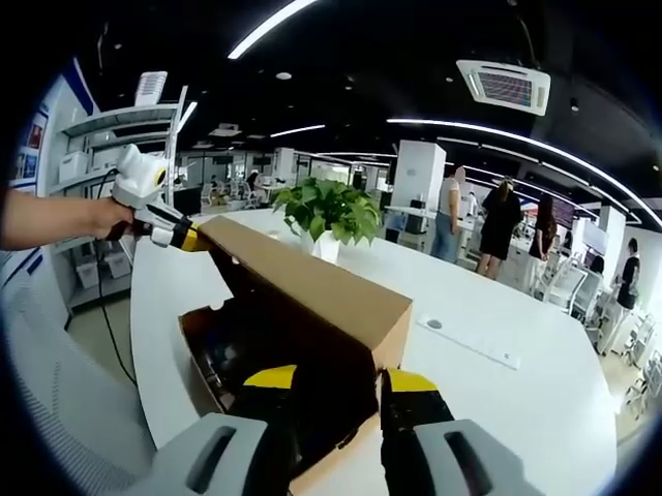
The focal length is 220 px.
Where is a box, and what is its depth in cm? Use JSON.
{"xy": [353, 331], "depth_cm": 10.6}
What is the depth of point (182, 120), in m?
3.03
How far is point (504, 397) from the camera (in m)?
0.27
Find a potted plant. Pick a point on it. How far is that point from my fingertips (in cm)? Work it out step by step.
Where the fingertips would meet: at (356, 354), depth ≈ 12.8 cm
Potted plant: at (332, 212), depth ≈ 67.9 cm
Ahead = object depth - fingertip depth = 67.9 - 12.8 = 55.1 cm
Right of the fingertips ≈ -3.1 cm
Down from the fingertips ≈ -22.5 cm
Distance = √(ahead² + right² + down²) = √(55.1² + (-3.1)² + (-22.5)²) = 59.6 cm
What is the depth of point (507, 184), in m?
2.03
